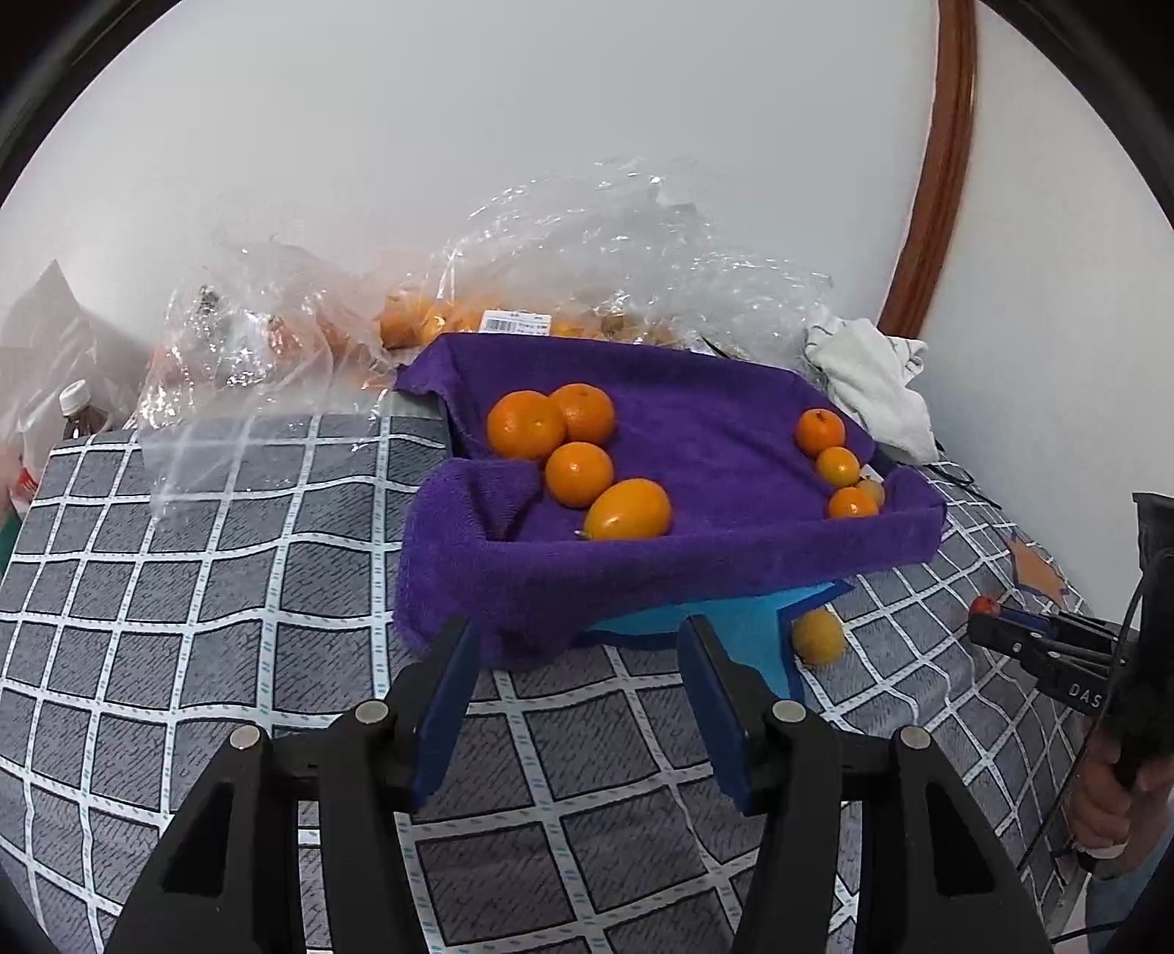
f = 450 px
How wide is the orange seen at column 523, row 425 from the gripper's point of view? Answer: Approximately 0.040 meters
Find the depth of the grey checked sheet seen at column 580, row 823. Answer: Approximately 0.110 meters
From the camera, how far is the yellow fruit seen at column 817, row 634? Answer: Approximately 0.172 meters
